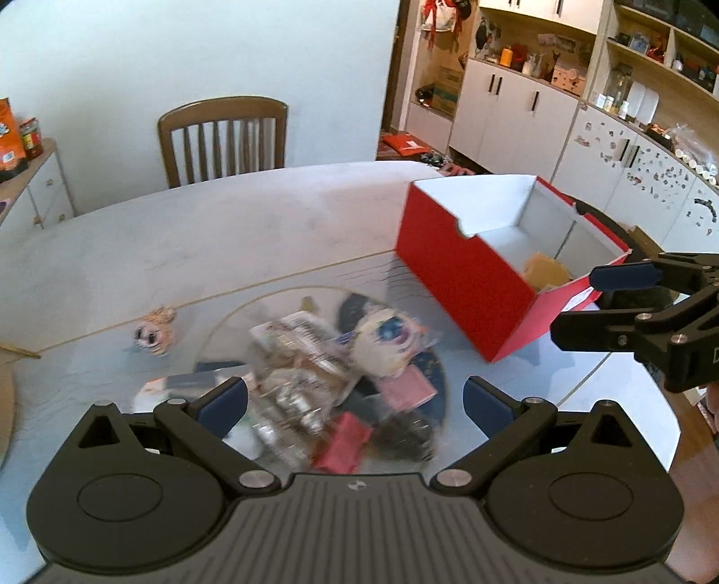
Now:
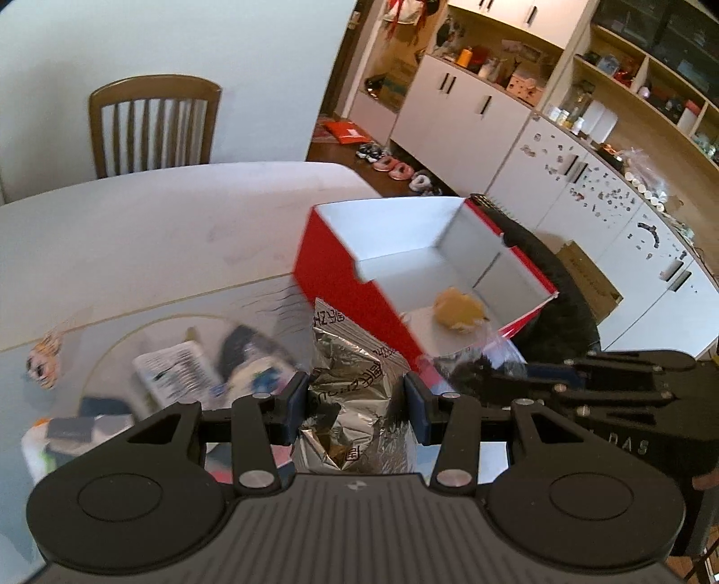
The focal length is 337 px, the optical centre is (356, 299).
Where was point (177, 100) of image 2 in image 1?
[245, 120]
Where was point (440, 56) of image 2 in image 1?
[482, 59]
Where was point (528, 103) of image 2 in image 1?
[574, 94]
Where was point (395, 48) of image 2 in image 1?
[438, 57]
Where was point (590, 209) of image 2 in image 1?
[648, 191]
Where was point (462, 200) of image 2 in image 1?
[534, 178]
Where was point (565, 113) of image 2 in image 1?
[610, 99]
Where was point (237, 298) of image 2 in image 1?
[346, 271]
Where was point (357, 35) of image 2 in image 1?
[399, 48]
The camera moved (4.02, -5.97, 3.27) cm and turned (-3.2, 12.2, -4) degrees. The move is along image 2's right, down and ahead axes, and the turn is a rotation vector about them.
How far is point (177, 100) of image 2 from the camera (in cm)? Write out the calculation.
Match in image 1: (245, 120)
Lens distortion: too large to triangulate
Estimated depth ≈ 83.6 cm
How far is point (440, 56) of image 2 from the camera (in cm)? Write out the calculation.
Match in image 1: (482, 59)
Lens distortion: too large to triangulate
Estimated depth ≈ 199.6 cm
